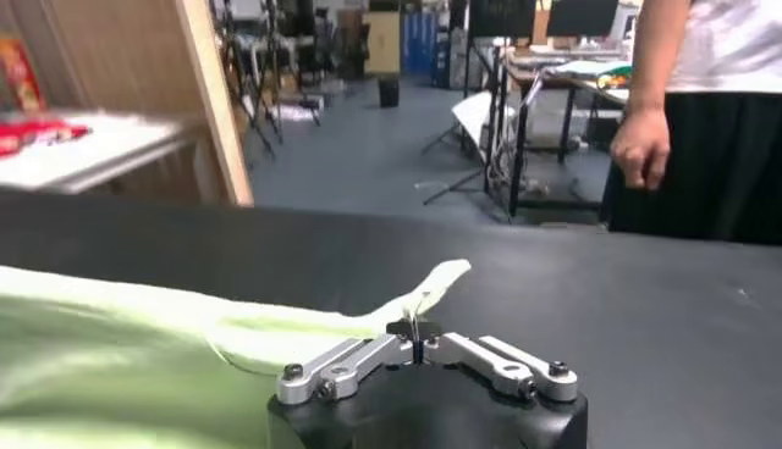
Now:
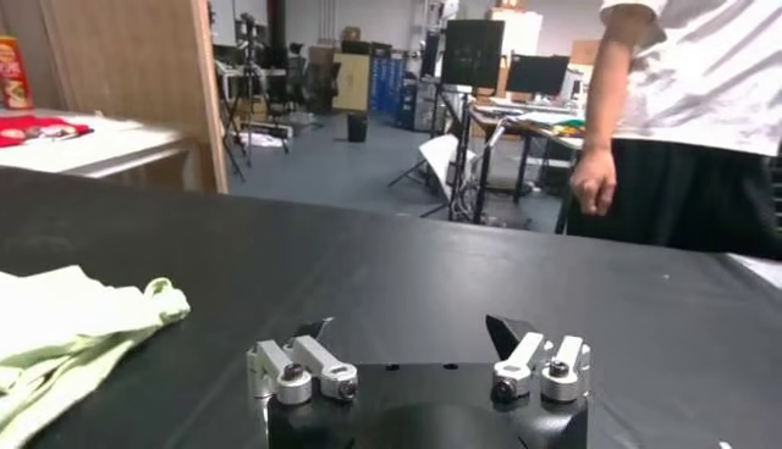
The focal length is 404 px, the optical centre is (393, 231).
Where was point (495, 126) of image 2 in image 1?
[532, 81]
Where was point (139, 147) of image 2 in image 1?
[135, 145]
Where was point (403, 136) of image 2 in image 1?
[438, 96]
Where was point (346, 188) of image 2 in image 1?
[378, 158]
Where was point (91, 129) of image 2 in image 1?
[89, 130]
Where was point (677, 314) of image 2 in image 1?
[758, 359]
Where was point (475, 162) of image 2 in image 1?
[513, 121]
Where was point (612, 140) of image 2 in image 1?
[666, 96]
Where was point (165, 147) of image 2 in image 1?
[165, 141]
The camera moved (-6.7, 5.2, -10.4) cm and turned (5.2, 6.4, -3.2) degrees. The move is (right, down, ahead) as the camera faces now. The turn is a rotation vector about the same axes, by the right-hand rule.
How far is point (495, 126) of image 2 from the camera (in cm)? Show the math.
Match in image 1: (532, 81)
Lens distortion: small
Corrected for the turn = (532, 81) rotated by (-5.2, -6.4, 3.2) degrees = (487, 132)
Parallax in x = 487 - 495 = -8 px, too small to triangulate
Depth by eye ~ 209.8 cm
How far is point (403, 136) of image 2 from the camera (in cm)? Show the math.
Match in image 1: (438, 96)
Lens distortion: small
Corrected for the turn = (438, 96) rotated by (-5.2, -6.4, 3.2) degrees = (398, 138)
Parallax in x = 398 - 403 = -5 px, too small to triangulate
Depth by eye ~ 573.8 cm
